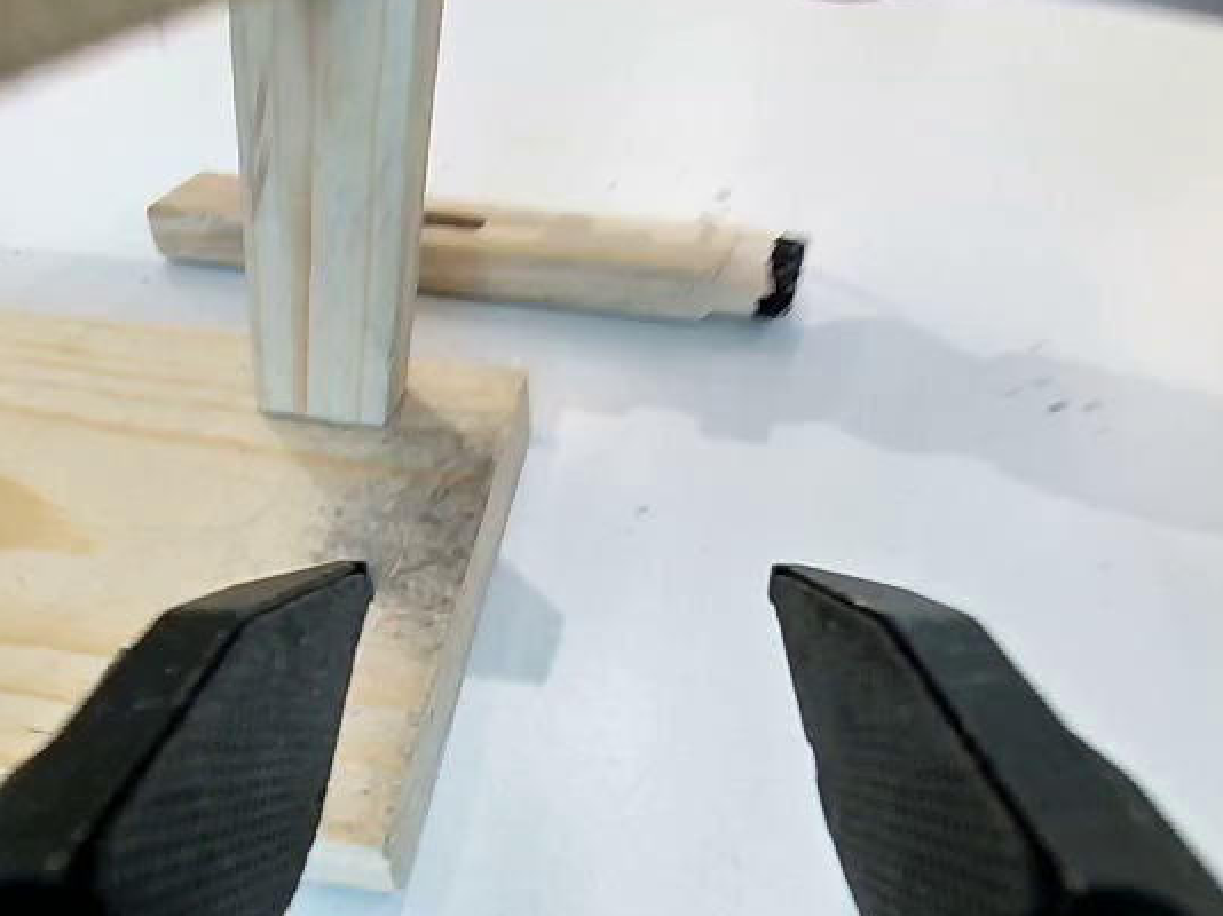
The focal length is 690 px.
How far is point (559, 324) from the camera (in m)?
0.258
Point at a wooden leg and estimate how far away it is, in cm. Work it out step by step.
Location: (330, 56)
Endpoints: (244, 169), (422, 181)
Size in the image = sqrt((422 - 244)^2 + (181 - 169)^2) = 178 px
True size: about 4.2 cm
Depth = focal length * true size / size in the image = 690 * 4.2 / 178 = 16.3 cm
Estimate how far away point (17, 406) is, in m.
0.193
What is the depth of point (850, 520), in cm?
20.4
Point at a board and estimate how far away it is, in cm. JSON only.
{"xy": [35, 484], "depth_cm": 17.6}
